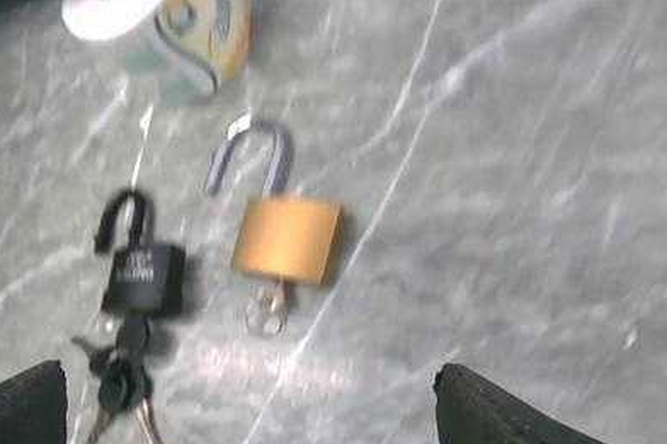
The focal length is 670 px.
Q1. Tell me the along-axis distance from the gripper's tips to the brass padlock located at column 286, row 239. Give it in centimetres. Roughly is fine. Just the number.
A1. 21

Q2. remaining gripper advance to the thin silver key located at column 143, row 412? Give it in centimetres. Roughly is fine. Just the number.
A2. 14

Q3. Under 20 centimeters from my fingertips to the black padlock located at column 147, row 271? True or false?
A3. false

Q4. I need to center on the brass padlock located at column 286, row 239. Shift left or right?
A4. right

